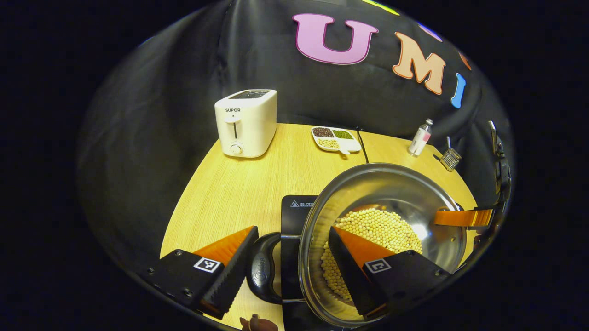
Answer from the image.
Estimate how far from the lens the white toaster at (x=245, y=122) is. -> The white toaster at (x=245, y=122) sits about 29.9 centimeters away.
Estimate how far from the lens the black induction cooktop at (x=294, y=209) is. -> The black induction cooktop at (x=294, y=209) sits about 21.5 centimeters away.
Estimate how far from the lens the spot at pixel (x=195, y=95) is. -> The spot at pixel (x=195, y=95) sits about 35.0 centimeters away.
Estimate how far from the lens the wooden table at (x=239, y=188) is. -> The wooden table at (x=239, y=188) sits about 29.8 centimeters away.
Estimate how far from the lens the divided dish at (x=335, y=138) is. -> The divided dish at (x=335, y=138) sits about 46.4 centimeters away.
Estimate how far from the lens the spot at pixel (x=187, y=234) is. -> The spot at pixel (x=187, y=234) sits about 19.2 centimeters away.
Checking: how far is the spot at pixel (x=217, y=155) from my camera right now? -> Close to 38.0 centimeters.
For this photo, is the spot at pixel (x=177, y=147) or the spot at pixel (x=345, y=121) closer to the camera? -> The spot at pixel (x=177, y=147) sits closer.
